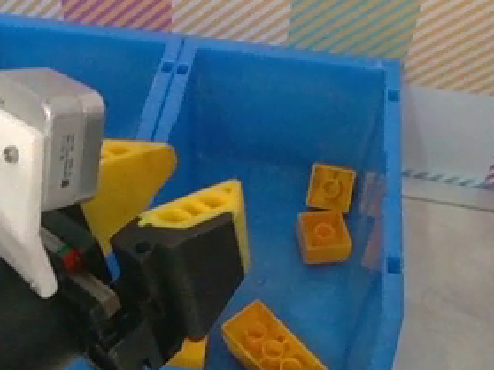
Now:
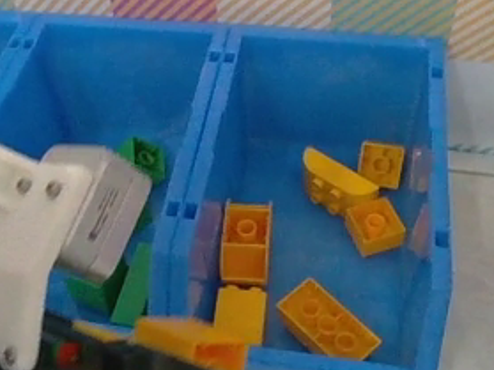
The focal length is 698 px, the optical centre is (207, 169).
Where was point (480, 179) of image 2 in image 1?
[430, 206]
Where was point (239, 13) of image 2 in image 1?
[195, 25]
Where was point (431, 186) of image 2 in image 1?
[383, 210]
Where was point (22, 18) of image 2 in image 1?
out of view
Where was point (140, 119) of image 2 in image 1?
hidden
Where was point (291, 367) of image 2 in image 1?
out of view
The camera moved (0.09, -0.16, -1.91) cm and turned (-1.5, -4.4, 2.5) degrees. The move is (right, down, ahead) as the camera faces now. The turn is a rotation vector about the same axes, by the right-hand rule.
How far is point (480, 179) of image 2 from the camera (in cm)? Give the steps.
Same point in image 1: (430, 206)
Lens distortion: small
With the camera's turn undone = (430, 206) rotated by (1.5, 4.4, -2.5) degrees = (491, 177)
Shift in x = 491 - 480 = 11 px
Pixels from centre = 491 - 207 = 284 px
Depth = (focal length · move right - pixels from centre · move ahead) / shift = (698 · 0.09 - 284 · (-1.91)) / 11 = (62.82 - (-542.44)) / 11 = 605.26 / 11 = 55.0 cm
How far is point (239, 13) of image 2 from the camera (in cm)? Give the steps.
Same point in image 1: (195, 25)
Lens distortion: small
With the camera's turn undone = (195, 25) rotated by (1.5, 4.4, -2.5) degrees = (242, 5)
Shift in y = 5 - 13 = -8 px, too small to triangulate
Depth by eye ≈ 53.7 cm
